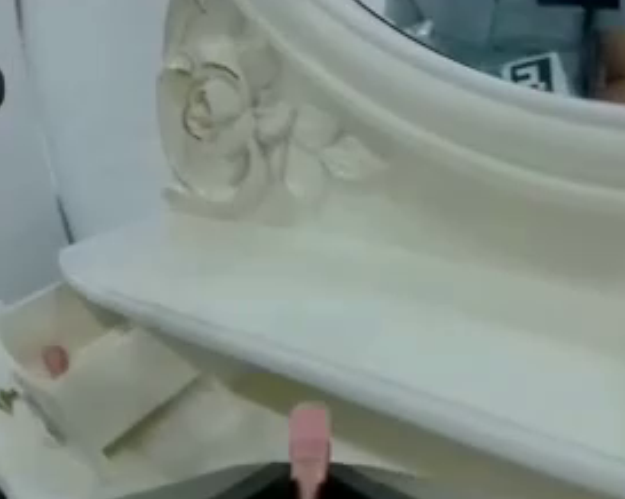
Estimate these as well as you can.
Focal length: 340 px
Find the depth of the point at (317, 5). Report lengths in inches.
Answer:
6.7 inches.
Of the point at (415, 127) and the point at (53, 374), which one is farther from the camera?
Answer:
The point at (53, 374).
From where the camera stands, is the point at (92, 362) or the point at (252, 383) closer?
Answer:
The point at (92, 362).
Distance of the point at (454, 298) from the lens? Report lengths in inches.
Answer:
6.5 inches.
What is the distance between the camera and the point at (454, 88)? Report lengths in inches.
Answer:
5.9 inches.
